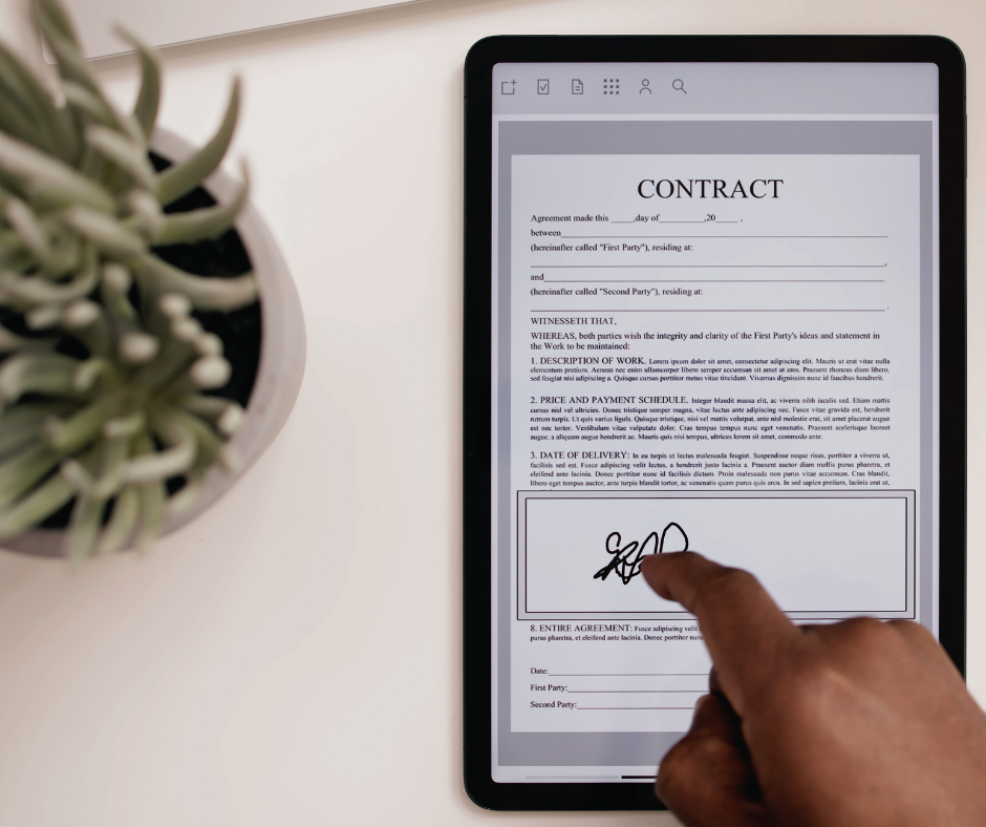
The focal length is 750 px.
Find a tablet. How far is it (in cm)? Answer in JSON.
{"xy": [700, 373], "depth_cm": 24.6}
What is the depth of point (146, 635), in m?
0.25
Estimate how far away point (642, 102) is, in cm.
24.4
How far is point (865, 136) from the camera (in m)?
0.24
